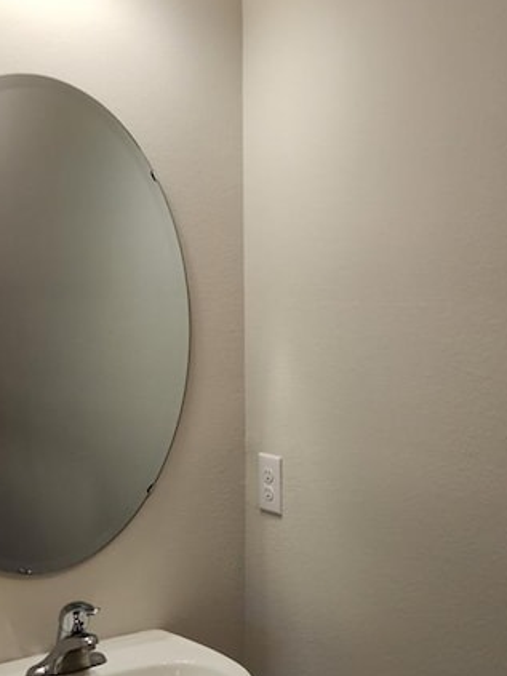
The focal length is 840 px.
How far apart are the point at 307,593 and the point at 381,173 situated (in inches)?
31.7

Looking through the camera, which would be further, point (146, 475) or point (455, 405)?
point (146, 475)

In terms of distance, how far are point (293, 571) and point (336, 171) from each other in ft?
2.56

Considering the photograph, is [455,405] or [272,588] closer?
[455,405]

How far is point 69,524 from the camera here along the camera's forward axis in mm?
1562

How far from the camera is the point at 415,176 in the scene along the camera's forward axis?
138cm

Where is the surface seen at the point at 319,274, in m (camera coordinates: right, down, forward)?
(0.12, -0.12, 1.58)

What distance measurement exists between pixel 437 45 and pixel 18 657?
4.17 ft

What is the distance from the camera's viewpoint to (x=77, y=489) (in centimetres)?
158

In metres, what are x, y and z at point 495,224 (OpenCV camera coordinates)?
(0.36, -0.17, 1.24)

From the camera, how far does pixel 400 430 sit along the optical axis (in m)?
1.40

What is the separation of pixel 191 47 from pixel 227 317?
1.76 ft

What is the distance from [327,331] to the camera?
1562 mm

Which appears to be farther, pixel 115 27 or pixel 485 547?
pixel 115 27

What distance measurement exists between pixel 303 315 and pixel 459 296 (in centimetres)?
40

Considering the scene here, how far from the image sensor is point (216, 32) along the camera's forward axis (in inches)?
69.3

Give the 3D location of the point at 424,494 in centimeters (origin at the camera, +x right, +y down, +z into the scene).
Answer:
(28, 26, 135)

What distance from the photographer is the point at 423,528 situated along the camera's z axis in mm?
1348

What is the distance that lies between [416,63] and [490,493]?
0.69 metres

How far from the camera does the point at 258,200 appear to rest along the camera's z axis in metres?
1.75

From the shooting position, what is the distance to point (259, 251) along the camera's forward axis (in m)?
1.75
